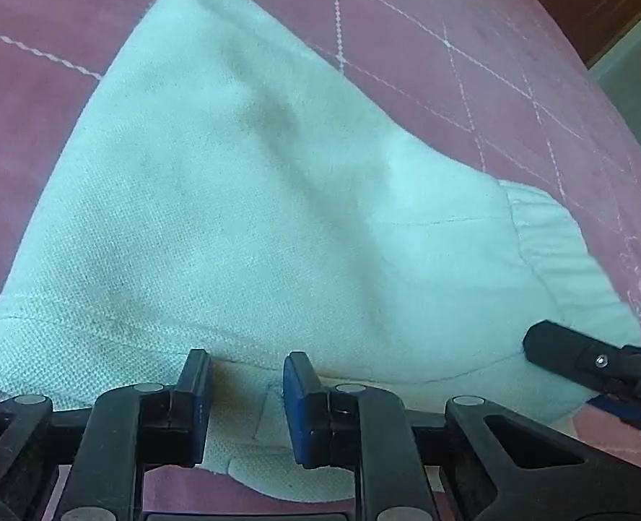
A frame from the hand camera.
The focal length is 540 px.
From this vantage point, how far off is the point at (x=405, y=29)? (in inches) 19.8 in
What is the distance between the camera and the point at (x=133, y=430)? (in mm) 84 mm
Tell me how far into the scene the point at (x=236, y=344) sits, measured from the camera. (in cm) 16.3 cm
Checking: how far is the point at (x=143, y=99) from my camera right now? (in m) 0.197 m
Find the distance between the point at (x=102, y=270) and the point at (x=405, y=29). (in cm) 44.9 cm
